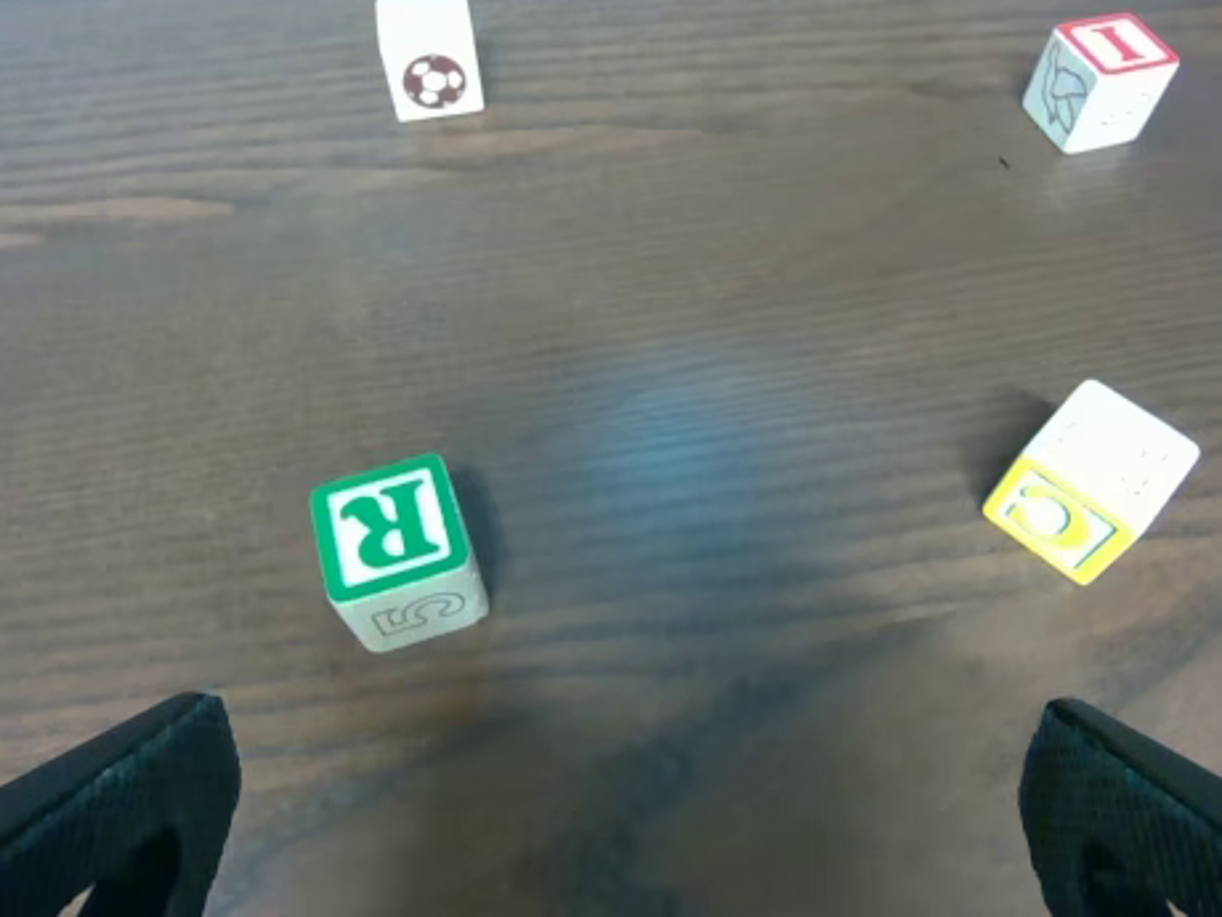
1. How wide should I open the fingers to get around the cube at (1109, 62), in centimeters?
Looks like 4.0 centimeters.
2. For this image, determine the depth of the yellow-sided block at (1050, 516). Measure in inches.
The camera is 7.9 inches from the yellow-sided block at (1050, 516).
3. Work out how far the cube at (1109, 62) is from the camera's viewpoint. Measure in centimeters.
Maybe 27.0 centimeters.
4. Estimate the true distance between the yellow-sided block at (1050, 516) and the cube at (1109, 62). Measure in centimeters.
16.4 centimeters or so.
